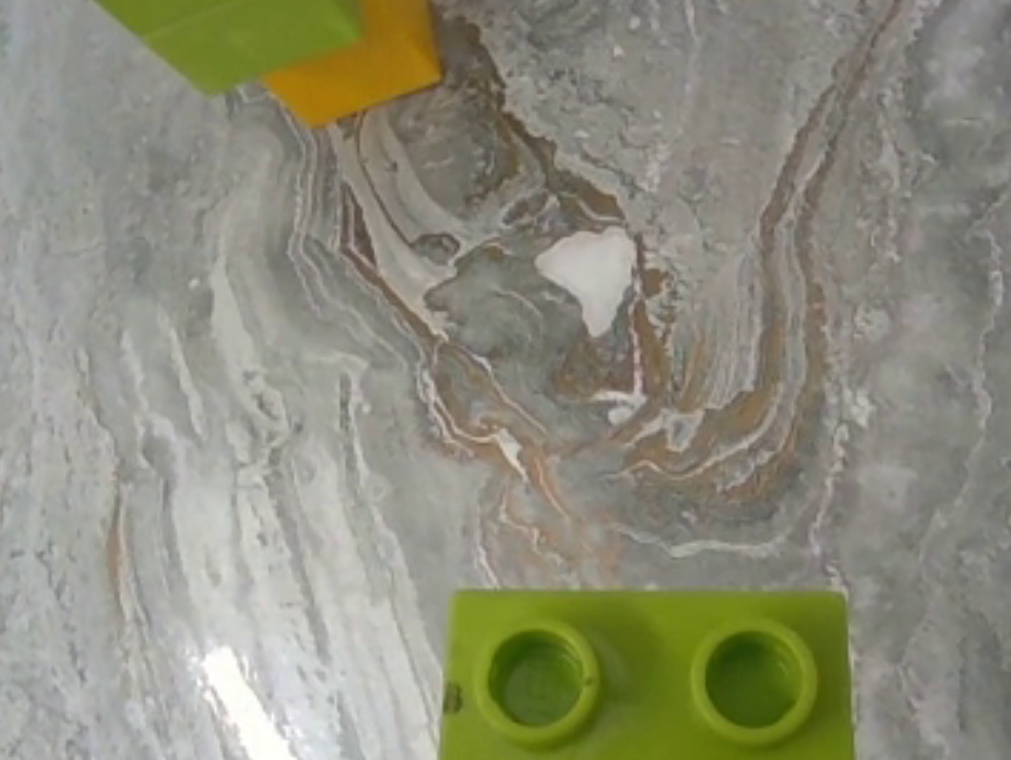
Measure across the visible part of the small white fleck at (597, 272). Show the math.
Actual size ≈ 1.5 cm
Endpoints: (572, 294), (633, 242)
Size in pixels = sqrt((633 - 572)^2 + (294 - 242)^2) = 80 px
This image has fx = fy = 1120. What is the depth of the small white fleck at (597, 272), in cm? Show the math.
Distance from the camera = focal length * actual size / size in pixels = 1120 * 1.5 / 80 = 21.0 cm
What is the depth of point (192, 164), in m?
0.25
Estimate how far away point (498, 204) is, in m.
0.22
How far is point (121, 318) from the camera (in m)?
0.24
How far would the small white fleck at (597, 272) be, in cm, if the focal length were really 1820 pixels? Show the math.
Distance from the camera = focal length * actual size / size in pixels = 1820 * 1.5 / 80 = 34.1 cm
